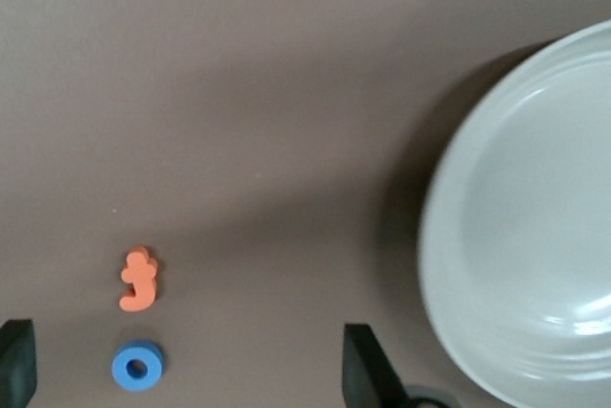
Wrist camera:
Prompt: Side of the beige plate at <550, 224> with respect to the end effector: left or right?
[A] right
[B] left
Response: [A]

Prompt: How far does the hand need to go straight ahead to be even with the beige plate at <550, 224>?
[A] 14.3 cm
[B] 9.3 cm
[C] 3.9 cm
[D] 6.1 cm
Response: [B]

